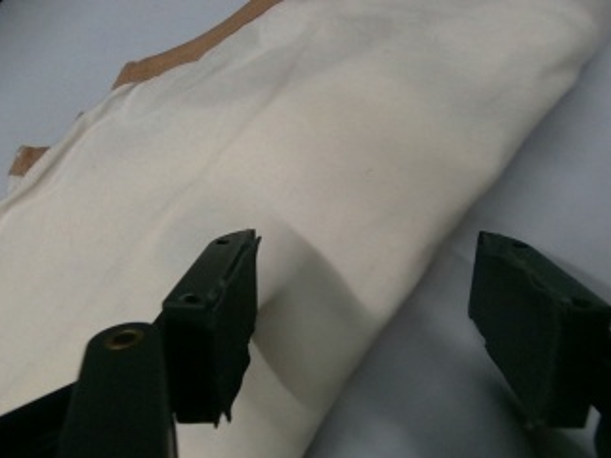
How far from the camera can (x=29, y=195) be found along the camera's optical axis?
166 mm

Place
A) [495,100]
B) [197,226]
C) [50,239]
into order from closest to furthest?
[495,100]
[197,226]
[50,239]

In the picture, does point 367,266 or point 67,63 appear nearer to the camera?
point 367,266

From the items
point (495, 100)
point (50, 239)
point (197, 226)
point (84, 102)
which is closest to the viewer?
point (495, 100)

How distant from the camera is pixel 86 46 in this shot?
20.4 cm

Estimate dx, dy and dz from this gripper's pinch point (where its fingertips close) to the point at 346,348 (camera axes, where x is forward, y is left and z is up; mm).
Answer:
(-7, 3, -24)

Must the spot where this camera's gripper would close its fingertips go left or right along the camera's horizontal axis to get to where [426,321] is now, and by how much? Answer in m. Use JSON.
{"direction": "right", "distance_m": 0.018}

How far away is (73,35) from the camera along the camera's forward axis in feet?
0.69

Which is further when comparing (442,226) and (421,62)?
(421,62)

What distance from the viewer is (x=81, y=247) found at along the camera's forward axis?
149 mm

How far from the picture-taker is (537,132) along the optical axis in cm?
11.7

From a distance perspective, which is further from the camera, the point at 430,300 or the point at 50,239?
the point at 50,239

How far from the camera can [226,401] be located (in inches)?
2.93

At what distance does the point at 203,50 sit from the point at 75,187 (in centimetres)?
7.0

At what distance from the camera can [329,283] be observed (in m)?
0.11

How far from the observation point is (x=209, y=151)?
138 millimetres

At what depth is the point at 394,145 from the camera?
11.4 centimetres

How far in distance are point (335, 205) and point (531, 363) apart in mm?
63

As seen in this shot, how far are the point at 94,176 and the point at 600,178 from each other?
0.16 meters

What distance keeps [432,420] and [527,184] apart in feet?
0.23

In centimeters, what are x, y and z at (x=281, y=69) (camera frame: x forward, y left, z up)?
(13.7, 0.8, 5.3)

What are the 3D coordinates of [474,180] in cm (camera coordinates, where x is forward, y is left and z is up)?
(8.8, -3.7, 1.1)

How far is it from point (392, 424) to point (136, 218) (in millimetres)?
102

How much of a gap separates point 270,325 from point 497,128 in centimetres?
7.6

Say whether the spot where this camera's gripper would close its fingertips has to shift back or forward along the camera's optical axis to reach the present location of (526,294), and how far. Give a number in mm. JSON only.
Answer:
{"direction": "back", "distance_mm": 42}

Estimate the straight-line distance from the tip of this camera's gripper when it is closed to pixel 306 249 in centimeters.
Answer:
1.4

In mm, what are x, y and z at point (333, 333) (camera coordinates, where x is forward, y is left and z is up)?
(106, -7, -27)
